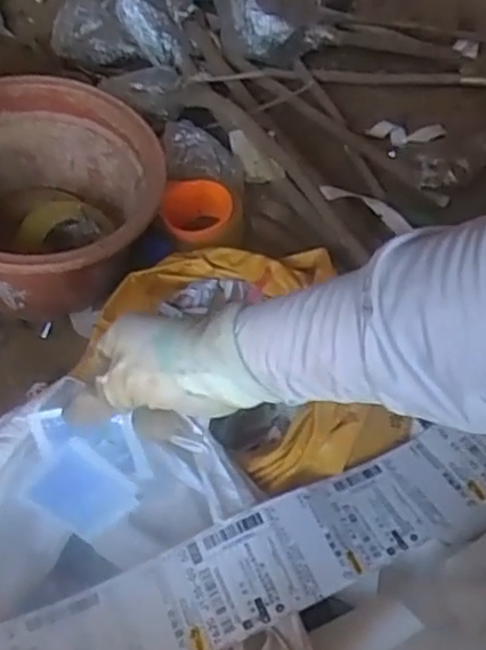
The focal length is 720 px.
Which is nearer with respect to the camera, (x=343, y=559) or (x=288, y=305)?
(x=288, y=305)

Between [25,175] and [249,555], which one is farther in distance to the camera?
[25,175]

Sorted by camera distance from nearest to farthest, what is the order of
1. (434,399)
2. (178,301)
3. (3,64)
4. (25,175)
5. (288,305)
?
(434,399), (288,305), (178,301), (25,175), (3,64)

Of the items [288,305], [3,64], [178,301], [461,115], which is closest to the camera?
[288,305]

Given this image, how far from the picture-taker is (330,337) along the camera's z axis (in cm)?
37.2

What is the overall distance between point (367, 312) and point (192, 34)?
801mm

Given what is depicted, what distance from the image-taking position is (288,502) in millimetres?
547

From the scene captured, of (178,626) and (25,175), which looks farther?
(25,175)

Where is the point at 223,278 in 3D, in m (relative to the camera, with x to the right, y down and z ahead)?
(-0.020, -0.047, 0.728)

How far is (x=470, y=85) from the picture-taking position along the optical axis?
3.128 ft

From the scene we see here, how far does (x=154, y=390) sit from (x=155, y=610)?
0.593 feet

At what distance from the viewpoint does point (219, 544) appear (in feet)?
1.691

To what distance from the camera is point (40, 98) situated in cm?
78.2

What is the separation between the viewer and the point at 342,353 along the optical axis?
37.2cm

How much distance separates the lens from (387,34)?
98.8cm

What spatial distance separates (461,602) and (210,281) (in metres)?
0.372

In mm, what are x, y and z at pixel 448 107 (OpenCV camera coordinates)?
(265, -281, 954)

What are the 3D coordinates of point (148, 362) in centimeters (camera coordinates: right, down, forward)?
(-5.5, 2.2, 41.7)

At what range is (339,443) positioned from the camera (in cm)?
59.3

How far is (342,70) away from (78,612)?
0.781 m

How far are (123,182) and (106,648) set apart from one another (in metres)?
0.499

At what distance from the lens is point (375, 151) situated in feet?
2.908

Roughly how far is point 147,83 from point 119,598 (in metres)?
0.650
